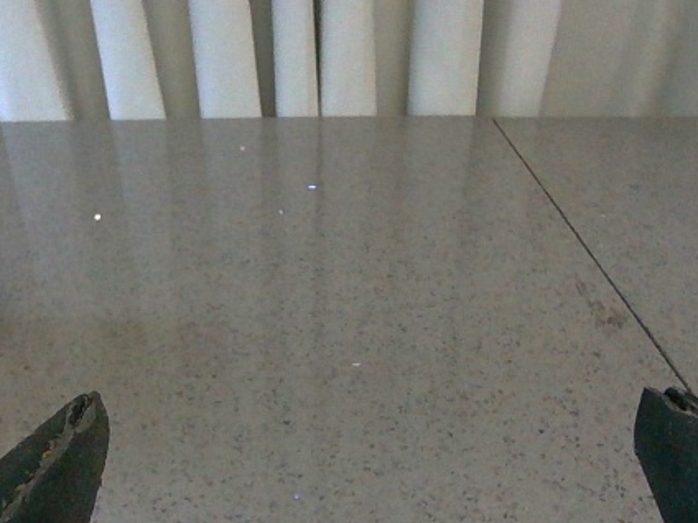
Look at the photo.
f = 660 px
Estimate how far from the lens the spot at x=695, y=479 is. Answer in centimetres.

9.0

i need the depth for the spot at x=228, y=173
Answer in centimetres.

58.3

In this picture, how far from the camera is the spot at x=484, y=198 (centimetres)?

54.8

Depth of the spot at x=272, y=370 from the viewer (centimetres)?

34.9

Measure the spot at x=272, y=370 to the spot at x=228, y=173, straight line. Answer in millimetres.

279

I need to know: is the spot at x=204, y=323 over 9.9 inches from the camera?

yep

